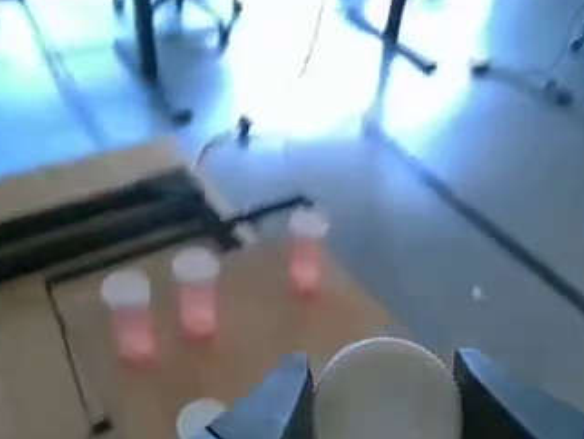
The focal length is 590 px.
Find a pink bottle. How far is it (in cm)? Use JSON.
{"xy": [126, 289], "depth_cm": 42.5}
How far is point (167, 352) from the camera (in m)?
0.447
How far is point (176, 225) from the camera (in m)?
0.614
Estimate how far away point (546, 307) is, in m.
1.669
